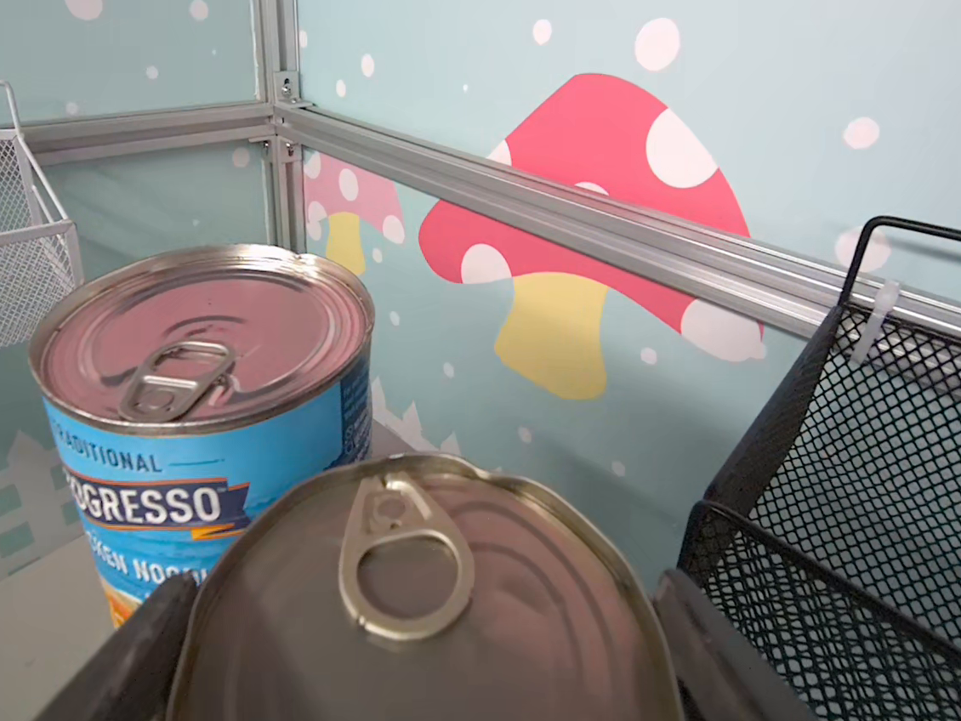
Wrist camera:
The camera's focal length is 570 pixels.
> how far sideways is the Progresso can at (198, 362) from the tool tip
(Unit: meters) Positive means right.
-0.053
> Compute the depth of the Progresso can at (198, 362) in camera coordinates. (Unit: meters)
0.139
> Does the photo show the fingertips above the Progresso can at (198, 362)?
no
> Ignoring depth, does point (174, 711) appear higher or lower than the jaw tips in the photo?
lower
